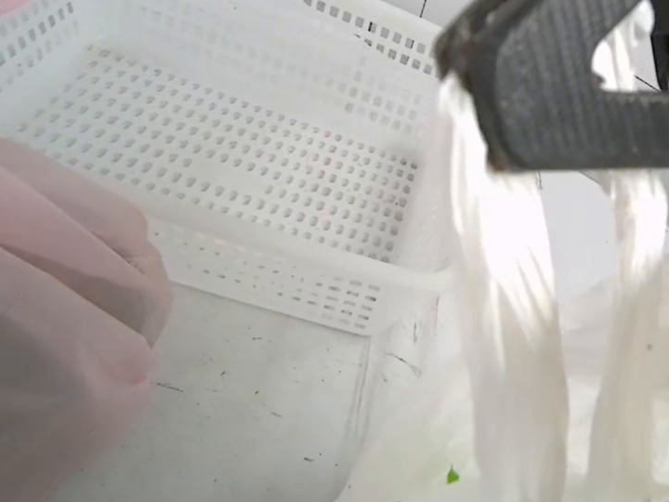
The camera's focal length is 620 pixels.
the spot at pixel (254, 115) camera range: 21.8 inches
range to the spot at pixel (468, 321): 3.1 inches
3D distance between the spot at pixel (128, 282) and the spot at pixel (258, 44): 11.1 inches
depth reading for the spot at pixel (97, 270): 12.6 inches
